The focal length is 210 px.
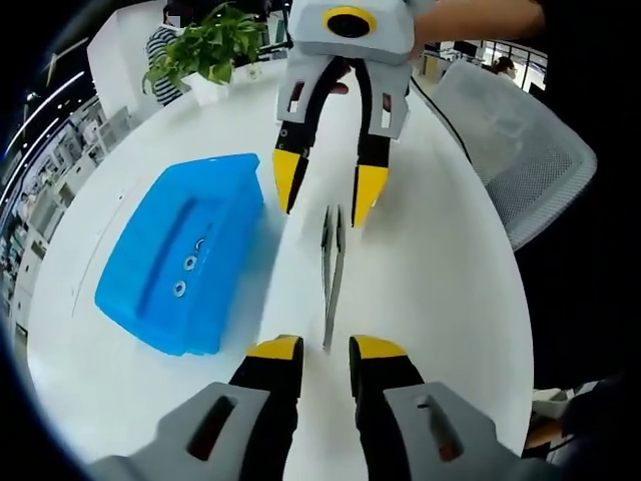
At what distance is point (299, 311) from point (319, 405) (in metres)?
0.069

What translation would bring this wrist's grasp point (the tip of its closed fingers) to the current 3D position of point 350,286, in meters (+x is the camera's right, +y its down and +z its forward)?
(0.015, -0.025, 0.038)

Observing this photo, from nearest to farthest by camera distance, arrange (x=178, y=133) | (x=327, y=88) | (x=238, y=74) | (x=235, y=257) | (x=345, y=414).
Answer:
(x=345, y=414) < (x=327, y=88) < (x=235, y=257) < (x=178, y=133) < (x=238, y=74)

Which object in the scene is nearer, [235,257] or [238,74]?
[235,257]

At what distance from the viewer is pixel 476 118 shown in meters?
0.263

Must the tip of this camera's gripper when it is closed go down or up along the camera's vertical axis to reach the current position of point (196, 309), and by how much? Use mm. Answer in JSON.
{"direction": "up", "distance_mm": 19}

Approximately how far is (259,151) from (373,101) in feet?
0.652

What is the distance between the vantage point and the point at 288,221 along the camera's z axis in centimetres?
19.1

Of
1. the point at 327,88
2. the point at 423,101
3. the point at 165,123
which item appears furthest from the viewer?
the point at 165,123

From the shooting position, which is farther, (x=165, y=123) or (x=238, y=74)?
(x=238, y=74)

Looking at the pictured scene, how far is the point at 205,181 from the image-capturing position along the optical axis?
19.3cm

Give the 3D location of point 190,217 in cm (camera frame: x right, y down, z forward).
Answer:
(-14.7, -2.5, 19.8)

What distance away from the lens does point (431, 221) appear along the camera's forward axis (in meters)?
0.185

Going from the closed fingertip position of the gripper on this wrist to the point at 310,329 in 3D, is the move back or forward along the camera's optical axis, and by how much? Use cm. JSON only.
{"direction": "forward", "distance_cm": 2.0}

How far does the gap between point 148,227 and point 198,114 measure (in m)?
0.487

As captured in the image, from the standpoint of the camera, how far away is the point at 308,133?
0.135 metres

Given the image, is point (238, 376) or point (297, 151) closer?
point (238, 376)

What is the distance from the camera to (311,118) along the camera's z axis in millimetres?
134

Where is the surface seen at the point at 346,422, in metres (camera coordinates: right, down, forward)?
(0.014, 0.115, 0.097)

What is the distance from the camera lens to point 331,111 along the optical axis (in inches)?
13.61

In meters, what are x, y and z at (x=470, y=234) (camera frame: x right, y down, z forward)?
(0.145, -0.006, 0.174)

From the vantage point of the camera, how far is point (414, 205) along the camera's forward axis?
19.7cm

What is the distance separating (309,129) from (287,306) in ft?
0.416

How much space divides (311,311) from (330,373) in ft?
0.151

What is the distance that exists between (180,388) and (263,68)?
4.425 feet

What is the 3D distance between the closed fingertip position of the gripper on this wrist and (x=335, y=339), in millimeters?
18

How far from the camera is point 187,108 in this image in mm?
531
